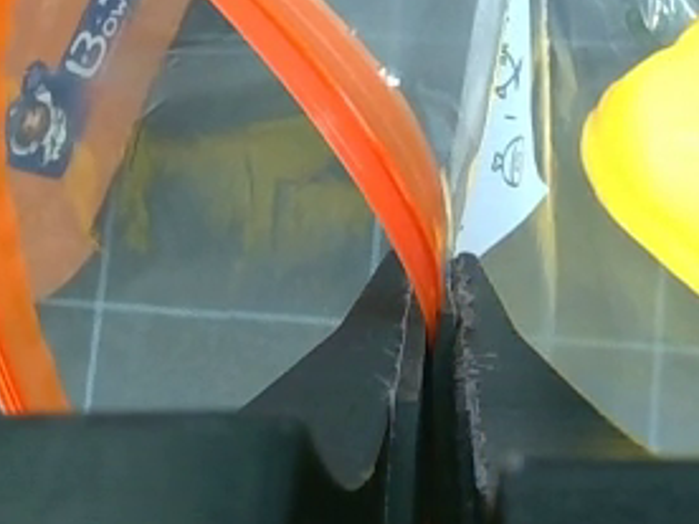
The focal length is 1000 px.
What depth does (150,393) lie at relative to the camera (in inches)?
15.16

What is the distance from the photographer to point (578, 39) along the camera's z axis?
34.3 centimetres

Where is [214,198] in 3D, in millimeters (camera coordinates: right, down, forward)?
(-50, -25, 382)

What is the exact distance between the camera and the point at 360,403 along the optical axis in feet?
0.28

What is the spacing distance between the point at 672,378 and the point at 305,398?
0.27 m

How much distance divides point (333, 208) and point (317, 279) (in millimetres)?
27

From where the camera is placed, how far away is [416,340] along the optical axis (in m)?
0.10

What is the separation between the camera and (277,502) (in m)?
0.04

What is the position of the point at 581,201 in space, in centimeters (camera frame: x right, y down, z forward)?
(8.2, -2.1, 34.3)

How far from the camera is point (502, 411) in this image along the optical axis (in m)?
0.08

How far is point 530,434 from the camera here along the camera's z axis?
77mm

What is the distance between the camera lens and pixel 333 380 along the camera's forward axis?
0.303ft

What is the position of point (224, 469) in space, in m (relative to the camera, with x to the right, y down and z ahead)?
(-0.004, 0.007, 0.036)

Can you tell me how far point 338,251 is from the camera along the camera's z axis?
369 millimetres

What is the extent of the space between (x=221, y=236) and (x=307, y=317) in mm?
46

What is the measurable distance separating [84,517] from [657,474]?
0.02 metres
